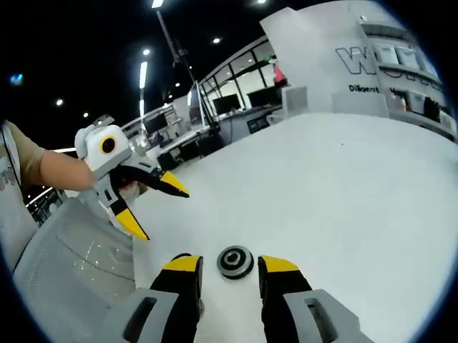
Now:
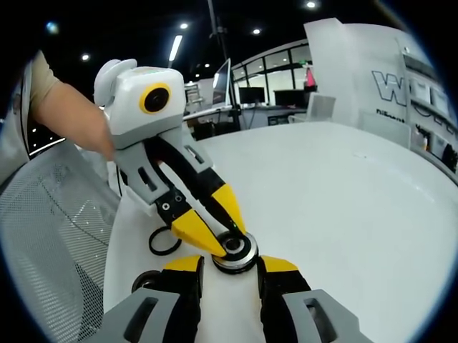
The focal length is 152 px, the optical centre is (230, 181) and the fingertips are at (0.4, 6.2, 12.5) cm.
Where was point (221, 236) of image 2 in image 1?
[223, 253]
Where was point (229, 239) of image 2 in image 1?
[229, 254]
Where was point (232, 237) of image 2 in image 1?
[231, 252]
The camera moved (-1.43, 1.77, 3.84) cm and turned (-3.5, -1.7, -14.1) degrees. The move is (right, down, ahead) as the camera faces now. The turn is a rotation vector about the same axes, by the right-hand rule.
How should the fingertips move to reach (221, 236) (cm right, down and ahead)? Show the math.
In image 1: (223, 253)
Lens distortion: small
Corrected for the turn = (223, 253) rotated by (3.5, 1.7, 14.1) degrees = (212, 239)
Disparity in x = 212 - 221 = -9 px, too small to triangulate
Estimated depth: about 13.6 cm
Right of the camera: about -0.9 cm
Down from the camera: about 5.2 cm
Offset = (right, down, depth) - fingertips = (-0.9, 5.2, 13.6) - (0.4, 6.2, 12.5) = (-1.3, -1.0, 1.1) cm
If I closed now, would that point be between the fingertips? maybe
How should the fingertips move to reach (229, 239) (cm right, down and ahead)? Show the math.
In image 1: (229, 254)
Lens distortion: too large to triangulate
Estimated depth: about 13.1 cm
Right of the camera: about -0.1 cm
Down from the camera: about 5.3 cm
Offset = (right, down, depth) - fingertips = (-0.1, 5.3, 13.1) - (0.4, 6.2, 12.5) = (-0.5, -0.9, 0.6) cm
If I closed now, would that point be between the fingertips? maybe
